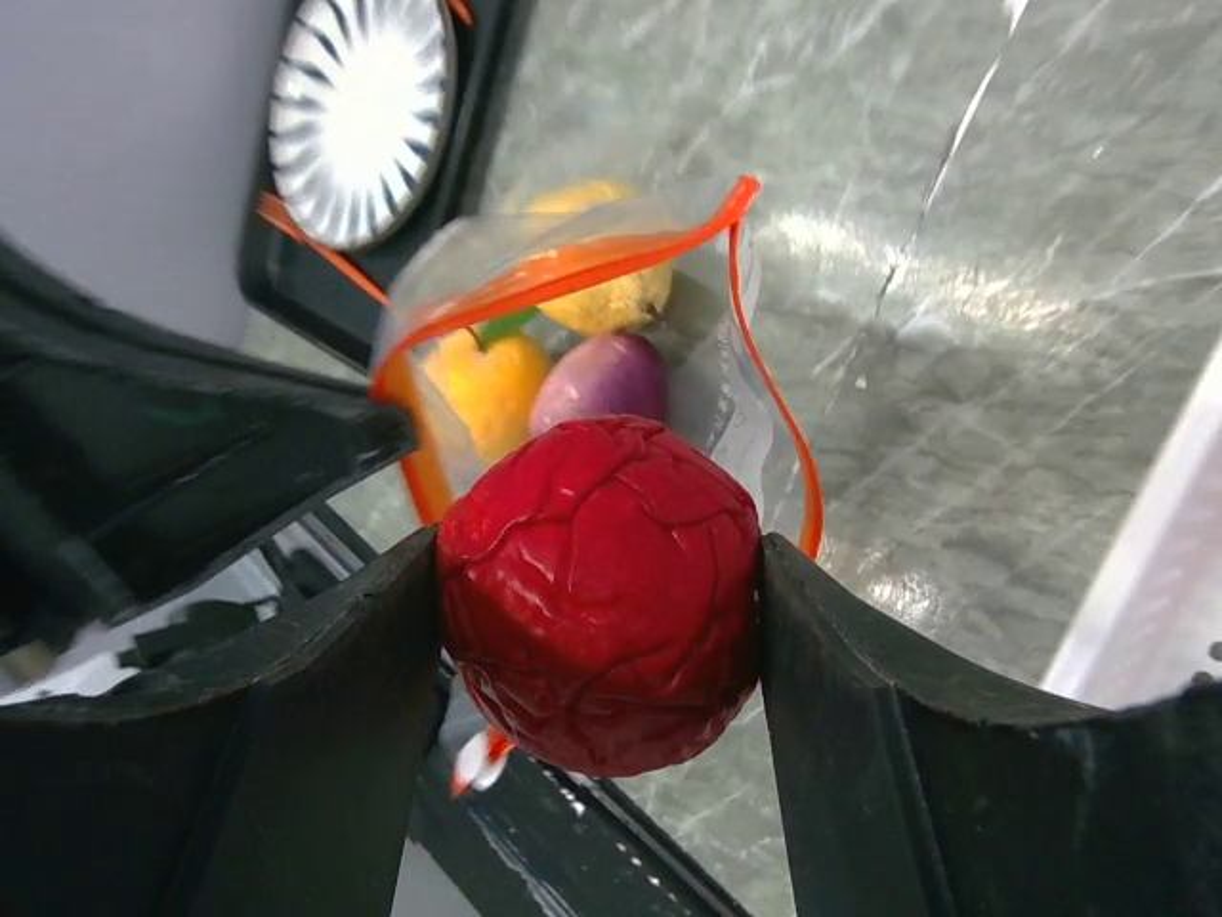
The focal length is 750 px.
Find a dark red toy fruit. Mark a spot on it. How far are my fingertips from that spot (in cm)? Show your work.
Where the fingertips would meet: pixel (599, 547), depth ~ 14.9 cm
Dark red toy fruit: pixel (600, 554), depth ~ 11.8 cm
Forward = object depth - fingertip depth = 11.8 - 14.9 = -3.1 cm
Right of the fingertips ~ 0.1 cm
Down from the fingertips ~ -0.3 cm
Straight-line distance = sqrt(forward**2 + right**2 + down**2) = sqrt((-3.1)**2 + 0.1**2 + (-0.3)**2) = 3.1 cm
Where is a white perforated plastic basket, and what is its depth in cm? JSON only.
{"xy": [1142, 587], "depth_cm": 20.2}
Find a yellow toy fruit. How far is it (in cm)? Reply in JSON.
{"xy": [621, 304], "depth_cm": 34.2}
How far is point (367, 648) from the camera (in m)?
0.102
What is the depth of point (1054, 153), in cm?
28.5
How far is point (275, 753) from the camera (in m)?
0.076
